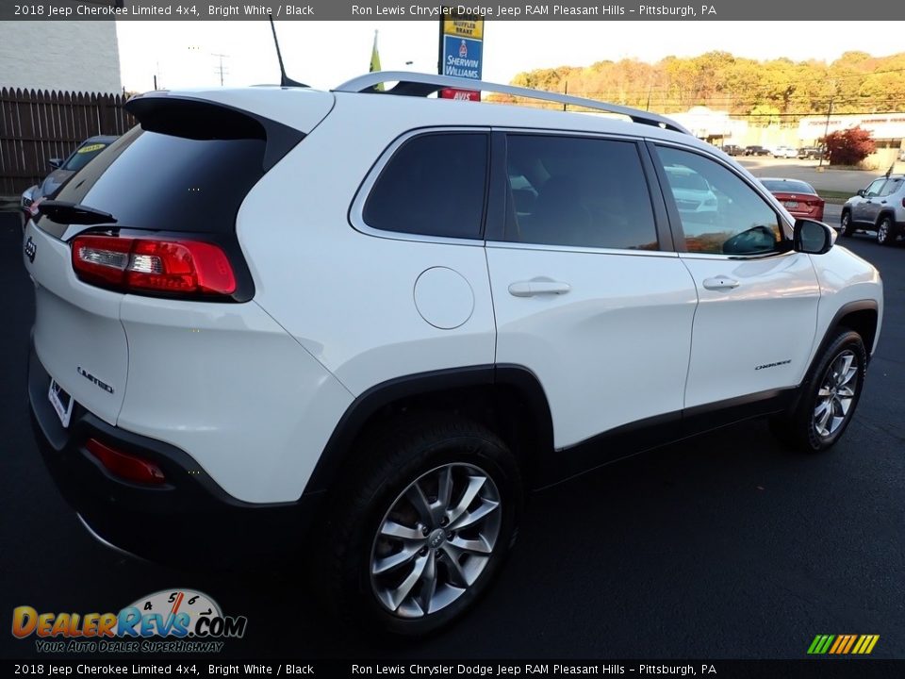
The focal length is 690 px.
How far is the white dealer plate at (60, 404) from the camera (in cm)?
218.5
